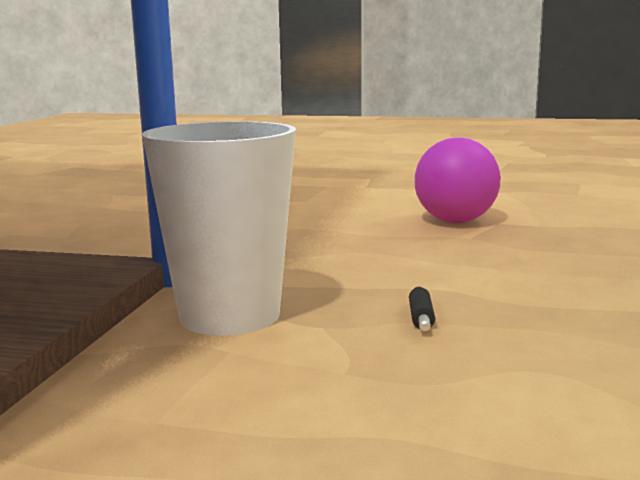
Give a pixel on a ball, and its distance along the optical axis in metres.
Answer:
[457,180], 0.552 metres

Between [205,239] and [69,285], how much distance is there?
0.335ft

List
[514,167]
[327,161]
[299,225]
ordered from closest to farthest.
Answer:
[299,225], [514,167], [327,161]

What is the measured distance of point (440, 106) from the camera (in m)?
3.340

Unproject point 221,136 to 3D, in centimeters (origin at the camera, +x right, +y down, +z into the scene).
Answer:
(-5.5, -5.8, 41.5)

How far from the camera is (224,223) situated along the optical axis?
1.176 feet

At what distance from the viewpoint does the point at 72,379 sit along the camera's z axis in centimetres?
33.6

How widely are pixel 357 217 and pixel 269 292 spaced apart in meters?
0.238

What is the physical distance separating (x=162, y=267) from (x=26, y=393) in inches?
5.57

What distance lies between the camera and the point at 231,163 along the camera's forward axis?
348mm

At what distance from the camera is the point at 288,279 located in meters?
0.465

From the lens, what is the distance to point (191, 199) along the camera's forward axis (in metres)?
0.355

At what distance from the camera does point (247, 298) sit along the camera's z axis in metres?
0.377

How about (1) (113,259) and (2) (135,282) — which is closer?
(2) (135,282)

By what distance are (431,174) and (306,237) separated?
105 millimetres

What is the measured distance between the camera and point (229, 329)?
14.98 inches

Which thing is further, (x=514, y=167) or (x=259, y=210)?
(x=514, y=167)

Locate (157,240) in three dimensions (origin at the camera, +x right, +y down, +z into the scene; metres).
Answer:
(-0.097, 0.000, 0.447)

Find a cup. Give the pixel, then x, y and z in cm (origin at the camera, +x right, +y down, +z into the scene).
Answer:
(223, 219), at (-4.6, -1.0, 35.8)
